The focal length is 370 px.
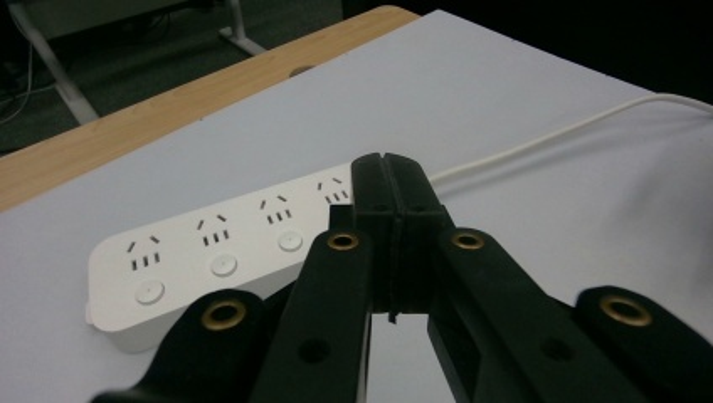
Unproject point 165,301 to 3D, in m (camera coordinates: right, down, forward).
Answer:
(-0.106, 0.055, 0.202)

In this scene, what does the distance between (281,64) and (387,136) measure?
0.204 m

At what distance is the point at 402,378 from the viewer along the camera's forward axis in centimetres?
21.0

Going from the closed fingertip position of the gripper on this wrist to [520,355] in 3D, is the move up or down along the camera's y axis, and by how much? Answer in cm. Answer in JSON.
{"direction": "down", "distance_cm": 2.0}

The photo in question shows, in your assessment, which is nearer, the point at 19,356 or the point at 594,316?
the point at 594,316

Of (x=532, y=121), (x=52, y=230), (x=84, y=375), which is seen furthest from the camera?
(x=532, y=121)

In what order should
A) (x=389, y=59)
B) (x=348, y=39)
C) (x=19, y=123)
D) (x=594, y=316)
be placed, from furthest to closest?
(x=19, y=123) → (x=348, y=39) → (x=389, y=59) → (x=594, y=316)

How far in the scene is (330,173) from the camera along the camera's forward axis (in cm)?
27.2

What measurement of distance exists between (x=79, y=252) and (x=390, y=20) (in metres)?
0.504

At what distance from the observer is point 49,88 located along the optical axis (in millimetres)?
1620

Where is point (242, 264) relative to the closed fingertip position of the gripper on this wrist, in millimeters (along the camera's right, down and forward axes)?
(-79, 36, 109)

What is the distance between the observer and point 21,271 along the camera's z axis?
24.8 centimetres

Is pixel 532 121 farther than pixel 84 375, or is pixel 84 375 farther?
pixel 532 121

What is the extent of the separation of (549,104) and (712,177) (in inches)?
6.11

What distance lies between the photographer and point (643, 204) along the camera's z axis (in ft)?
1.002

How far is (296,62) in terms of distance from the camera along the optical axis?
0.469m

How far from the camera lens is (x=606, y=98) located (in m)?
0.405

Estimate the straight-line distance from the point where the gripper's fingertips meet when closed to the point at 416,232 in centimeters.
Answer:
2.6

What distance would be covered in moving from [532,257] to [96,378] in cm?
28.9

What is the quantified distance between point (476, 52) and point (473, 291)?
1.553ft

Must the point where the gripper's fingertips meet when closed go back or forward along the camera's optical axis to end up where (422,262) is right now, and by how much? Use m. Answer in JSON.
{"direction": "back", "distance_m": 0.023}

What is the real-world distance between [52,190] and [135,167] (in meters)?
0.063

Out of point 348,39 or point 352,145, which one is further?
point 348,39

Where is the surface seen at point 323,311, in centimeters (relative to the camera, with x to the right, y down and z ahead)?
(-0.5, 1.8, 6.0)

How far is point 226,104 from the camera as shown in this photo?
0.409m

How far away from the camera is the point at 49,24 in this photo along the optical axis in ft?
4.533

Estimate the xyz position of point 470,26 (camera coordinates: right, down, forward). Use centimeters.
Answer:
(16.1, -25.1, 51.8)
